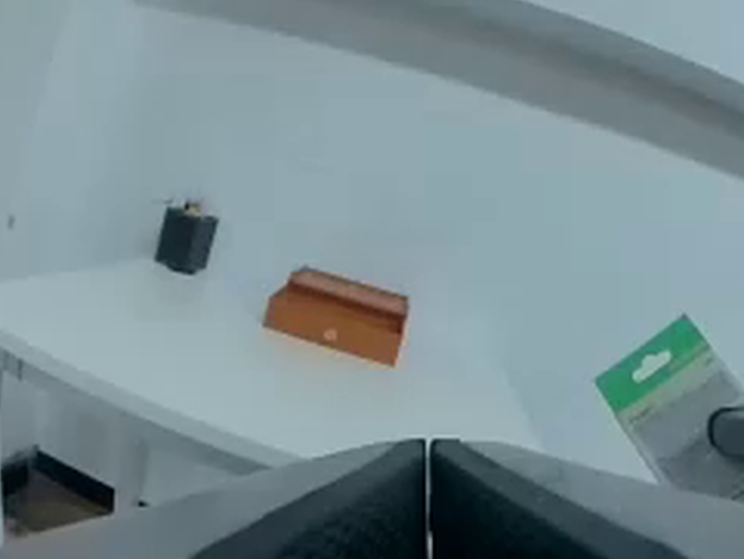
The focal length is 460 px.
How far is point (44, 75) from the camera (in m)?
0.858
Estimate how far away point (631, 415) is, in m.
0.257
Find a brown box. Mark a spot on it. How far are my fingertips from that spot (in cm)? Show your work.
Where the fingertips would meet: at (456, 434), depth ≈ 11.0 cm
Brown box: at (338, 319), depth ≈ 80.0 cm
Ahead = object depth − fingertip depth = 80.0 − 11.0 = 69.0 cm
Right of the fingertips ≈ -16.0 cm
Down from the fingertips ≈ 12.2 cm
Straight-line distance = √(ahead² + right² + down²) = √(69.0² + (-16.0)² + 12.2²) = 71.9 cm
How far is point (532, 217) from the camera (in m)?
1.076
